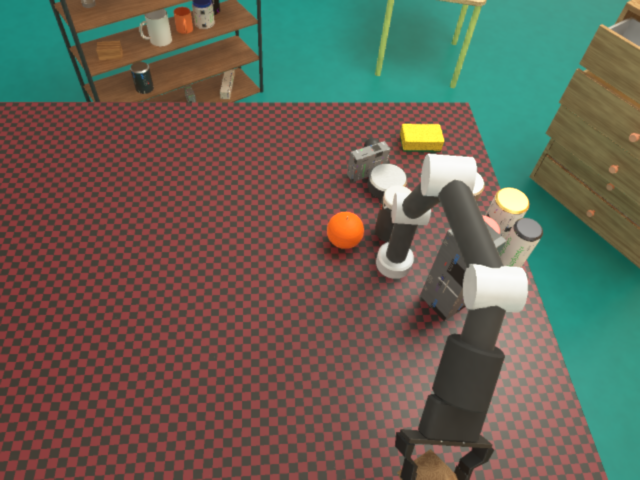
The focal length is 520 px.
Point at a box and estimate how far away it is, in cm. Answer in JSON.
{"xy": [367, 160], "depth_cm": 114.2}
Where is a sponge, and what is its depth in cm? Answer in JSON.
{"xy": [421, 138], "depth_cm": 122.6}
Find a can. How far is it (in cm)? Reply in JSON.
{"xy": [385, 179], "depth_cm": 114.3}
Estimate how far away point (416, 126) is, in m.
1.25
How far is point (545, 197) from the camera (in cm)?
221.9
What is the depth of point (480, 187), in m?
1.15
